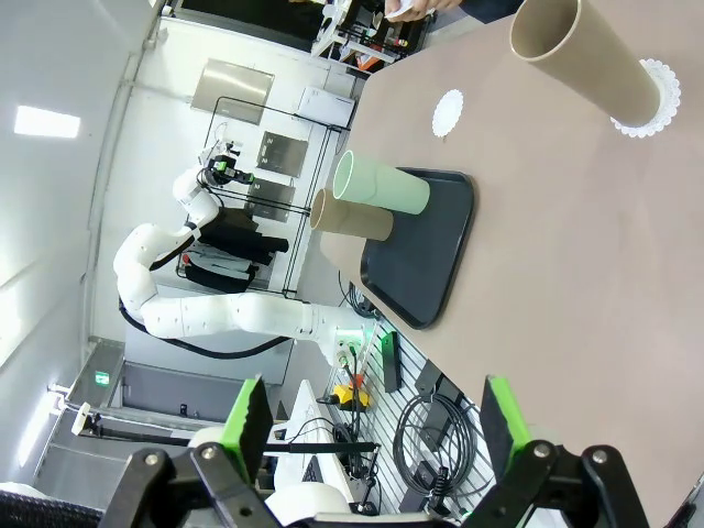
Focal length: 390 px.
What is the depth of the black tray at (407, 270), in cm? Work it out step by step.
True size ≈ 26.4 cm
Opposite edges: (394, 310), (439, 171)
Size in pixels = √((439 − 394)² + (310 − 171)²) = 146 px
Depth = focal length × true size ÷ size in pixels = 390 × 26.4 ÷ 146 = 70.5 cm
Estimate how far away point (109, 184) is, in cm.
391.1
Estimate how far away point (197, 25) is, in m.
3.664
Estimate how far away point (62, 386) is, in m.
3.428
